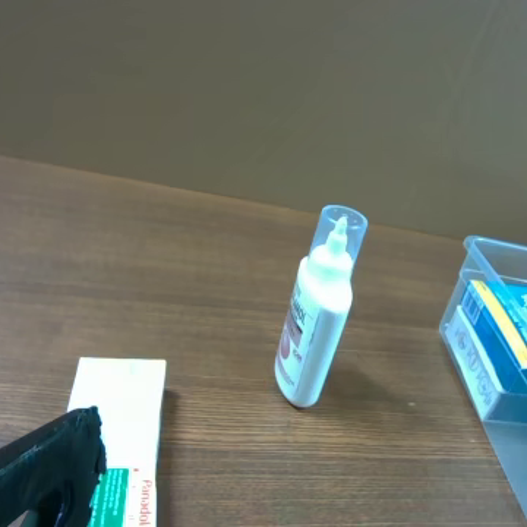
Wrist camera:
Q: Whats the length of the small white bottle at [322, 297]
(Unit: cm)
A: around 14 cm
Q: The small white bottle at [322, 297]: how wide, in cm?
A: around 4 cm
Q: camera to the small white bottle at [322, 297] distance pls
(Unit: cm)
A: around 29 cm
